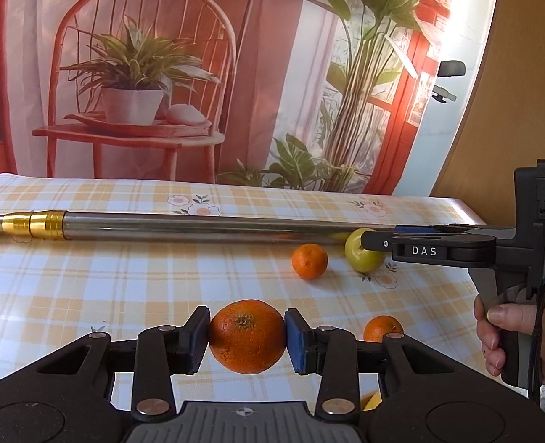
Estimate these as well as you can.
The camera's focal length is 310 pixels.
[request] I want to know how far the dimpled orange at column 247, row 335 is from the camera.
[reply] Depth: 122 millimetres.
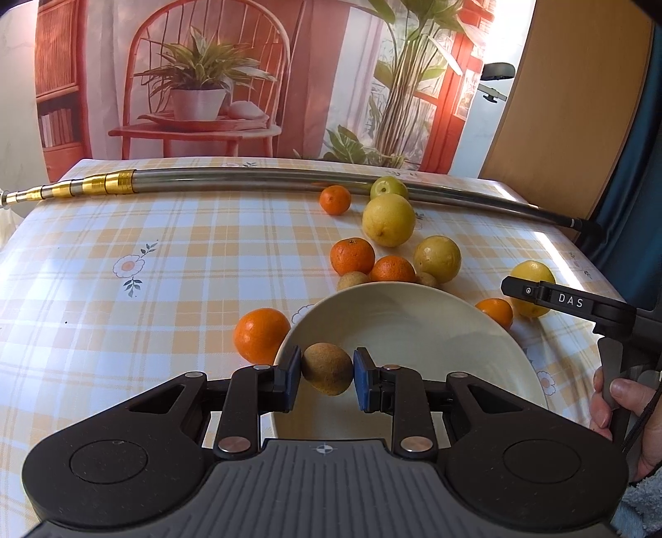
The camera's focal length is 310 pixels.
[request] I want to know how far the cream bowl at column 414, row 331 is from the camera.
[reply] Depth: 236 millimetres.
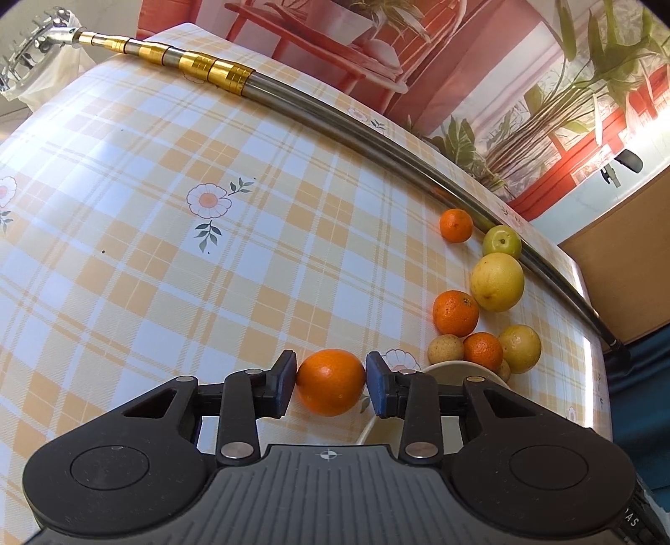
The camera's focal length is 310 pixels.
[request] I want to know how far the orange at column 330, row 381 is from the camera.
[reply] Depth: 131 millimetres.
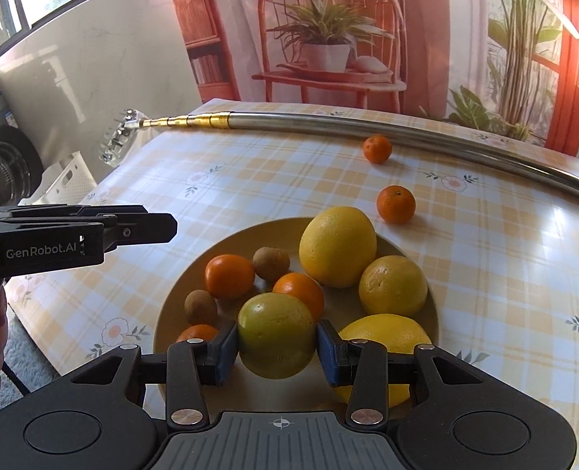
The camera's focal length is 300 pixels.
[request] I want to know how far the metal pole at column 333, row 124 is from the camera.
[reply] Depth: 404 millimetres.
